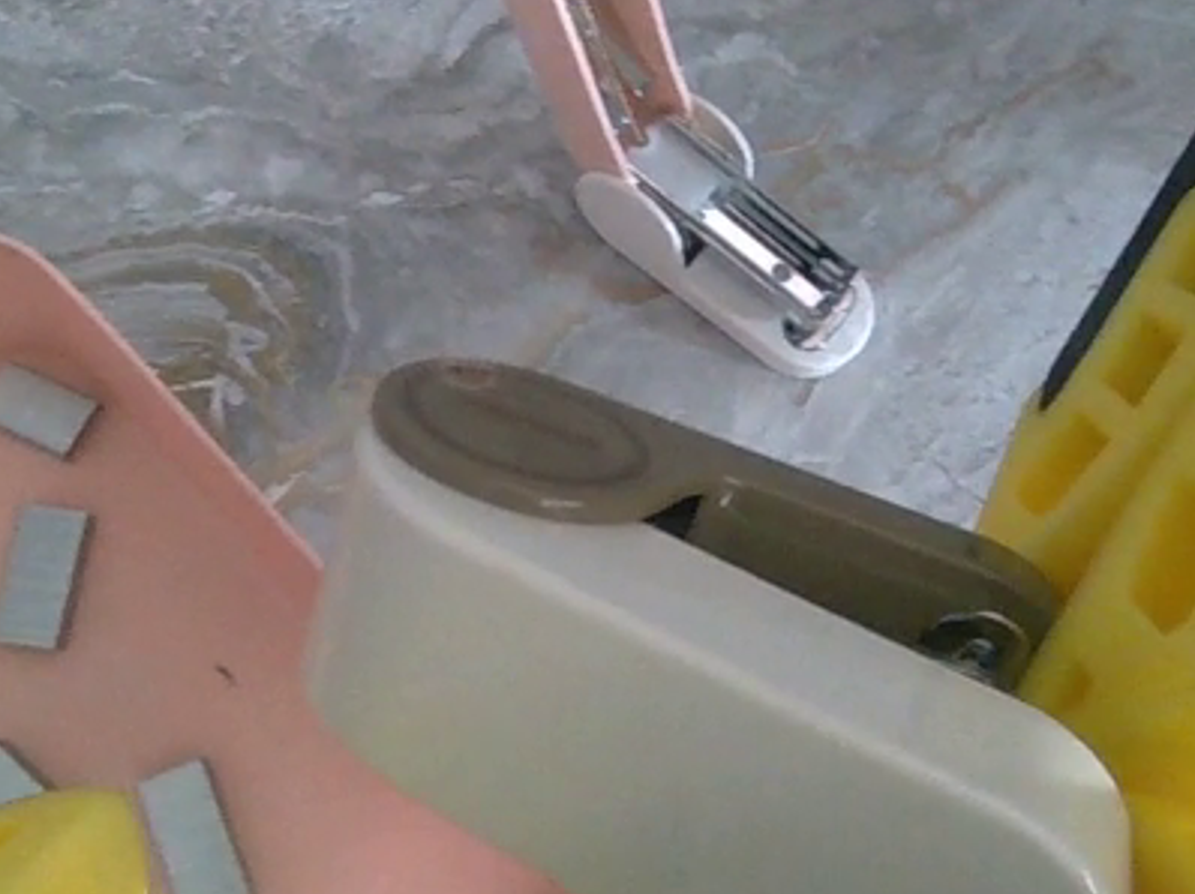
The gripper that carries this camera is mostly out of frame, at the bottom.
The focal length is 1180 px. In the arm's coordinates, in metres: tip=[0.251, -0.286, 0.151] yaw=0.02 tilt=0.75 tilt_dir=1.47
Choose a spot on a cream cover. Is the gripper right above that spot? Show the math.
Cream cover: at (716, 745)
Spot straight below the gripper: (595, 858)
Error right in the image ≈ 0.005 m
Error up in the image ≈ 0.008 m
Image right, in the arm's axes = (cos(yaw), sin(yaw)) = (cos(0.02), sin(0.02)) = (1.000, 0.020)
Image up, in the arm's axes = (-sin(yaw), cos(yaw)) = (-0.020, 1.000)
Move = error right × image right + error up × image up = 0.005 × (1.000, 0.020) + 0.008 × (-0.020, 1.000) = (0.005, 0.008) m
Target = tip + move = (0.251, -0.286) + (0.005, 0.008) = (0.256, -0.278) m
Length of the move = √(0.005² + 0.008²) = 0.009 m
Lined up (within 0.02 m)? 0.009 < 0.02, so yes
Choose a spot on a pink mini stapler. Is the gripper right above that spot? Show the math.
Pink mini stapler: at (671, 145)
Spot straight below the gripper: (595, 858)
Error right in the image ≈ 0.027 m
Error up in the image ≈ 0.127 m
Image right, in the arm's axes = (cos(yaw), sin(yaw)) = (cos(0.02), sin(0.02)) = (1.000, 0.020)
Image up, in the arm's axes = (-sin(yaw), cos(yaw)) = (-0.020, 1.000)
Move = error right × image right + error up × image up = 0.027 × (1.000, 0.020) + 0.127 × (-0.020, 1.000) = (0.024, 0.128) m
Target = tip + move = (0.251, -0.286) + (0.024, 0.128) = (0.275, -0.158) m
Length of the move = √(0.024² + 0.128²) = 0.130 m
Lined up (within 0.02 m)? 0.130 ≥ 0.02, so no
